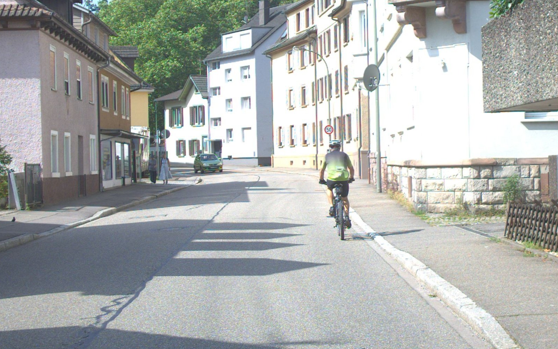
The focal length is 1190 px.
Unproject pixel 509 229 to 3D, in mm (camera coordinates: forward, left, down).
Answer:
(21318, -4116, 981)

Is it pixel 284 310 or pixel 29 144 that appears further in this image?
pixel 29 144

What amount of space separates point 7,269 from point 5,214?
13032mm

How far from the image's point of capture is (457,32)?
2635 centimetres

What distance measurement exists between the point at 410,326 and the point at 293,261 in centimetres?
652

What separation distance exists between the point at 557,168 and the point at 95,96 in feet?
75.1

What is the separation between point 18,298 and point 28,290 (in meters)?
0.95

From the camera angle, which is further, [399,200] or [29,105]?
[29,105]

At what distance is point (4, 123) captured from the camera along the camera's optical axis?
35.7 m

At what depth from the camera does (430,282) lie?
14127mm

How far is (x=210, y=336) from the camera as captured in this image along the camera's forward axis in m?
10.2

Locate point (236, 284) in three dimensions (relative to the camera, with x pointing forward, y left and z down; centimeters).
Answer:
(1414, 50, 129)

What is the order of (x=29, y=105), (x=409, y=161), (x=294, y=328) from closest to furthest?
(x=294, y=328) → (x=409, y=161) → (x=29, y=105)

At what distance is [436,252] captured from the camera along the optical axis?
17.3 meters

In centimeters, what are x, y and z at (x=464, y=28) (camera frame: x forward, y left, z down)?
(2603, -406, -317)

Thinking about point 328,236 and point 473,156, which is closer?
point 328,236

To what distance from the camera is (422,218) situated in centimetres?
2631

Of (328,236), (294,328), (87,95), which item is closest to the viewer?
(294,328)

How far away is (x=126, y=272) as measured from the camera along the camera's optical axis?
15.8m

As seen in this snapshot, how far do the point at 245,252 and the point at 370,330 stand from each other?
27.4 ft

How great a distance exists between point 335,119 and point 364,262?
63.2m

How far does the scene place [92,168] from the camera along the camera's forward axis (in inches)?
1730

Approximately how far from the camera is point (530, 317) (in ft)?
33.9
